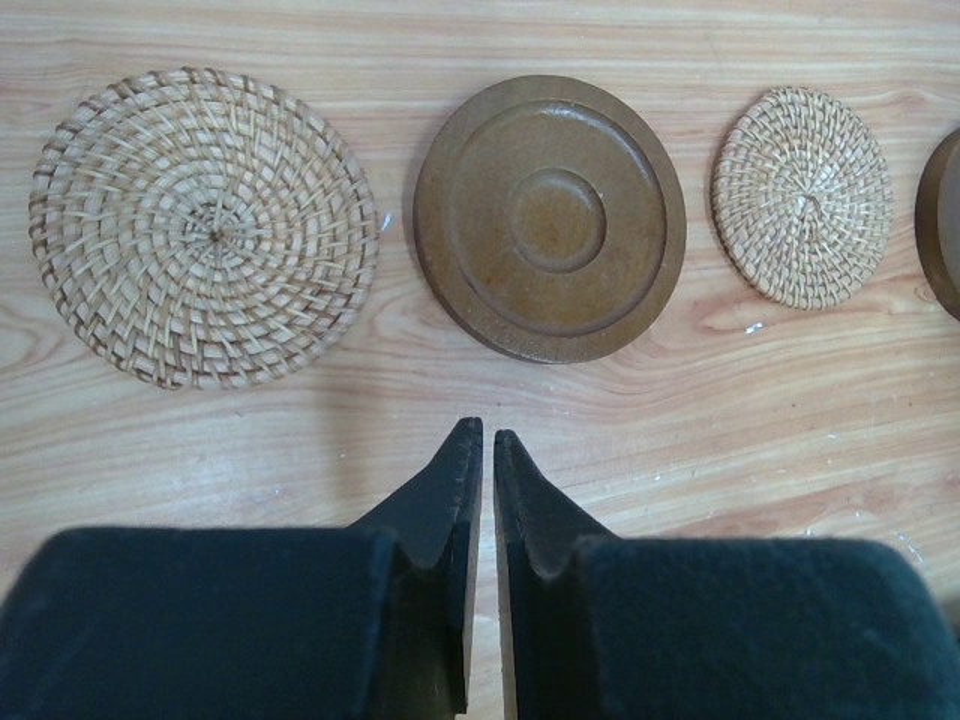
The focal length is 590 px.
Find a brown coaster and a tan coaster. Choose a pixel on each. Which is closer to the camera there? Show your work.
Brown coaster: pixel (551, 221), depth ≈ 22.6 cm
Tan coaster: pixel (204, 216), depth ≈ 19.2 cm
Comparison: 19.2 < 22.6
Answer: tan coaster
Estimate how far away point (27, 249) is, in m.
0.184
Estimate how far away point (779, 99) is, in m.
0.255
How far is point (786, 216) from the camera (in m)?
0.256
